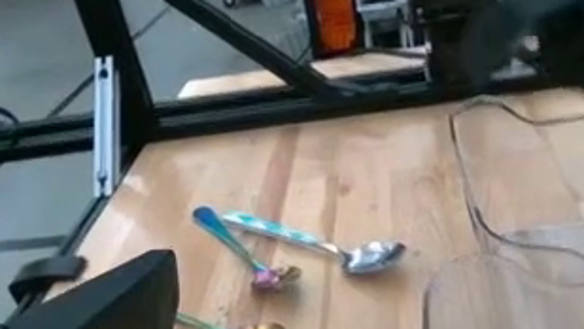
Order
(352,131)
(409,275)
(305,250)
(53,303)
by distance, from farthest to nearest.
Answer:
(352,131) > (305,250) > (409,275) > (53,303)

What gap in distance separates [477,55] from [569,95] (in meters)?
0.392

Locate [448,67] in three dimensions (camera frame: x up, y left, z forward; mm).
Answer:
(104, -167, 642)

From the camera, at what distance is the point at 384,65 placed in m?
0.749

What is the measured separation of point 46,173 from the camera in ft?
8.659

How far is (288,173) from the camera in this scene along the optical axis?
1.932 feet

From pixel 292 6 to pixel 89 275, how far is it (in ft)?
7.687

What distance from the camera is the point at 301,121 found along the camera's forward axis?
2.239 feet

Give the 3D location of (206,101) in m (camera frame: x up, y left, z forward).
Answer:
(0.076, 0.100, 0.738)

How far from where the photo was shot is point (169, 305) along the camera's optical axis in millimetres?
104

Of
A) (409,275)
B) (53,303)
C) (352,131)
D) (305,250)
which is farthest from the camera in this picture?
(352,131)

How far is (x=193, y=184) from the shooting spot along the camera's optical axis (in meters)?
0.608

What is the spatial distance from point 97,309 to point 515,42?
0.222 meters

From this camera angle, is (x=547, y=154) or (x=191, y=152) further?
(x=191, y=152)

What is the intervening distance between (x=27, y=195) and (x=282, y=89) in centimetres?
208.2

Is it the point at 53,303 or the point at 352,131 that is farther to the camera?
the point at 352,131

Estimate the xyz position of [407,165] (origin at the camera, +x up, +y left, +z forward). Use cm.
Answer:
(-0.1, -10.7, 55.8)

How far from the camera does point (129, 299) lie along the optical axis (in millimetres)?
87

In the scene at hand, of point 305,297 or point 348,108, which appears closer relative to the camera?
point 305,297

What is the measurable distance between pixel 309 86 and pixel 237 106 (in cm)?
9.8

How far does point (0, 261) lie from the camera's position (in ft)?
6.860

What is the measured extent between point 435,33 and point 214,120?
26.0 cm

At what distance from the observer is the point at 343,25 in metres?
2.607
